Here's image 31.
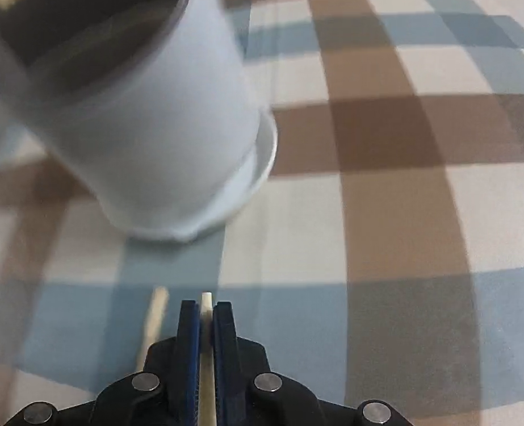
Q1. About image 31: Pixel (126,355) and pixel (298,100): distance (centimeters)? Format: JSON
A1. {"result_cm": 18.9}

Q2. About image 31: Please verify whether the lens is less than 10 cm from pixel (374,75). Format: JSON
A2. {"result": false}

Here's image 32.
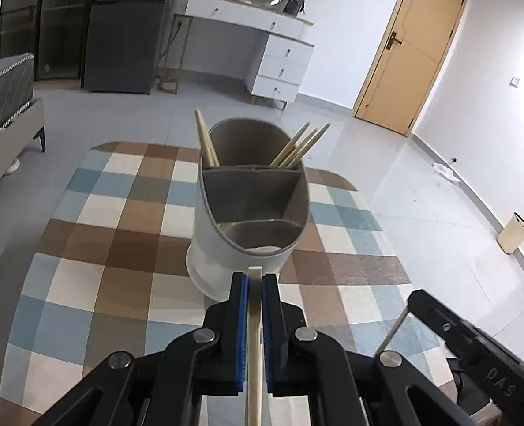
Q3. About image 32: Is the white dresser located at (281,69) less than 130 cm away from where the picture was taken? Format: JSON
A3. {"result": false}

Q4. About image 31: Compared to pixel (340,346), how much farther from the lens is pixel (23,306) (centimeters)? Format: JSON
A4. {"result_cm": 4.5}

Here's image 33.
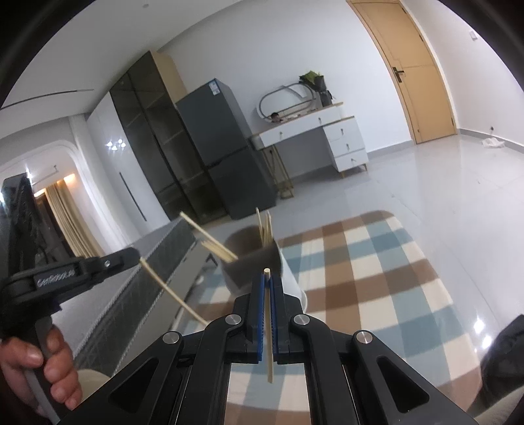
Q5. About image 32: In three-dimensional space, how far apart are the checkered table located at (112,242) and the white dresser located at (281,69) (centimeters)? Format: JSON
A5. {"result_cm": 175.9}

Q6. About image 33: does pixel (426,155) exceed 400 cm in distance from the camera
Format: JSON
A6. {"result": false}

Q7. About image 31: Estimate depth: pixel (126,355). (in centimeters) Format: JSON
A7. {"result_cm": 15.5}

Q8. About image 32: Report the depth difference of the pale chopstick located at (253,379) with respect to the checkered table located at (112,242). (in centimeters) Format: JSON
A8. {"result_cm": -20.3}

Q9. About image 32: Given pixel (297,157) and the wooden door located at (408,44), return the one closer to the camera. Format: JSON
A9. {"result": "pixel (297,157)"}

